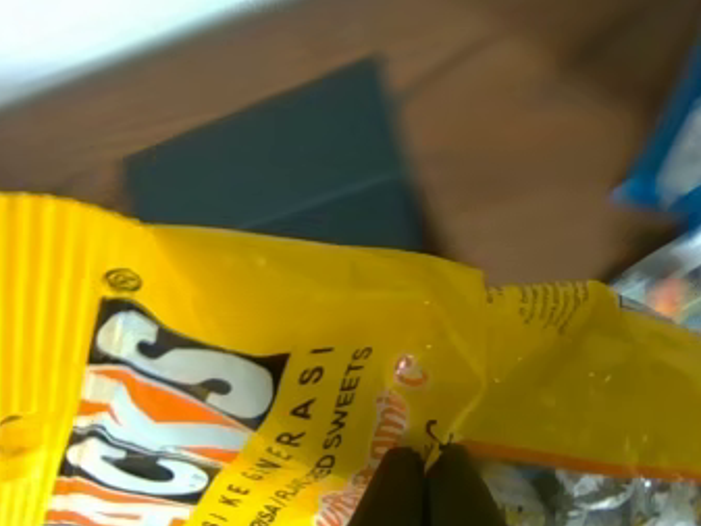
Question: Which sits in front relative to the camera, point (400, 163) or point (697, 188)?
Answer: Point (697, 188).

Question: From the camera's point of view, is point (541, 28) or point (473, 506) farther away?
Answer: Point (541, 28).

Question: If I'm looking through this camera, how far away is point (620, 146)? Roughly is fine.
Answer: Approx. 14 in.

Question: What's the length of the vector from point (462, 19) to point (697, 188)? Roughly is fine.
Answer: Approx. 7 in.

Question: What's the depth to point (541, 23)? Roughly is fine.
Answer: Approx. 15 in.

